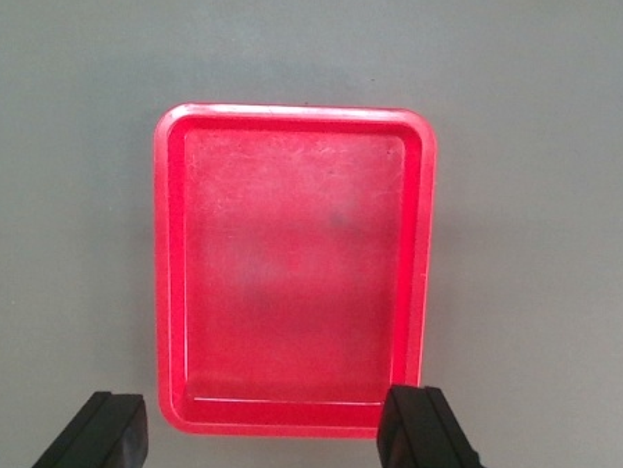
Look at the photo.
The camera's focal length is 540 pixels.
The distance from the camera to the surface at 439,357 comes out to 0.571 metres.
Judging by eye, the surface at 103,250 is 0.544 metres from the camera.
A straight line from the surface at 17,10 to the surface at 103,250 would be 0.244 metres long.
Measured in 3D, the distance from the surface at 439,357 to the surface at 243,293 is 0.217 metres.
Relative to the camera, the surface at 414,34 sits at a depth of 0.512 metres.
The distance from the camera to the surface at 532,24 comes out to 0.512 metres.
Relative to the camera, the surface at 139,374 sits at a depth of 0.569 metres.
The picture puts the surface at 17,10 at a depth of 0.501 metres.
